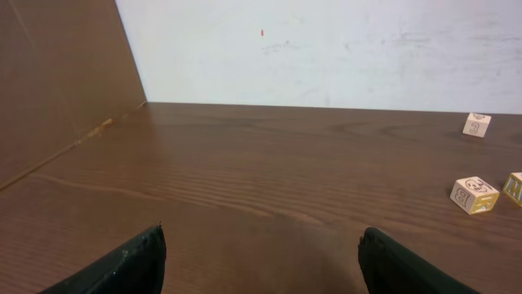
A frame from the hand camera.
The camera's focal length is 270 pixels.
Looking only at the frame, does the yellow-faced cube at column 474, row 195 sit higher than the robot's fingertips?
yes
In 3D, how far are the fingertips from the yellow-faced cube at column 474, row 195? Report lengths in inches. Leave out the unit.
12.4
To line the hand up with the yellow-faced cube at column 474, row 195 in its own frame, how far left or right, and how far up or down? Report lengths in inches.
9.5 to the right, then 4.2 down
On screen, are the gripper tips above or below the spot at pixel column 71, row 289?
above
